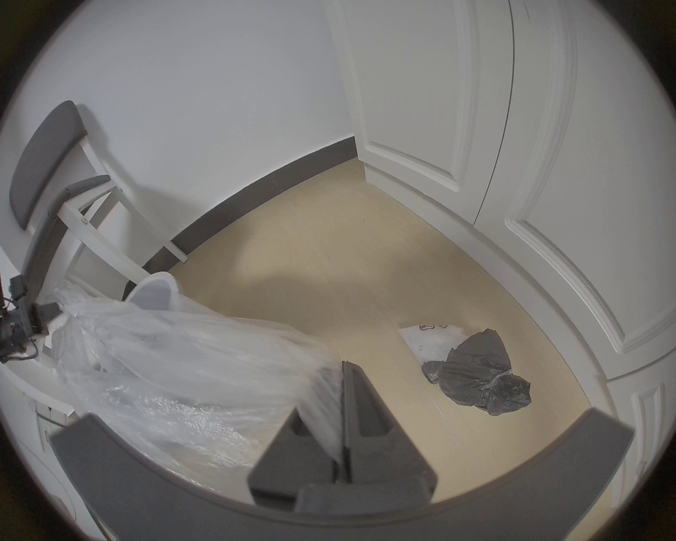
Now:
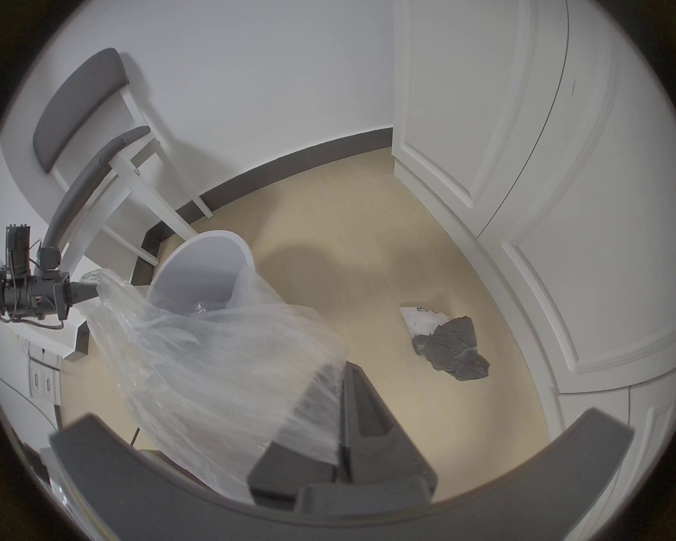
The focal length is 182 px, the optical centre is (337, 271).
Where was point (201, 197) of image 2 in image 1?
[172, 241]
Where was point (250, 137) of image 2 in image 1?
[212, 171]
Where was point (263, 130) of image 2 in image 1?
[223, 161]
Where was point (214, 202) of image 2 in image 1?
[187, 244]
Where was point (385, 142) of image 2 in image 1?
[351, 153]
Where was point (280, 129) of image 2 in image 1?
[240, 158]
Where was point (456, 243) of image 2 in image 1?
[450, 239]
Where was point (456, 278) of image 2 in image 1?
[460, 279]
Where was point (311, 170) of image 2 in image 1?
[280, 195]
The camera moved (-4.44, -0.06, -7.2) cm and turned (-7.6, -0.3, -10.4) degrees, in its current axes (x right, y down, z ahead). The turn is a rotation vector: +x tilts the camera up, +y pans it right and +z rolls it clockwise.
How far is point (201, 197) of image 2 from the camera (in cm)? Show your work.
Same point in image 1: (172, 241)
Lens distortion: too large to triangulate
Depth ≈ 59.2 cm
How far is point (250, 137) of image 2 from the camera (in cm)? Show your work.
Same point in image 1: (212, 171)
Lens distortion: too large to triangulate
Depth ≈ 50.9 cm
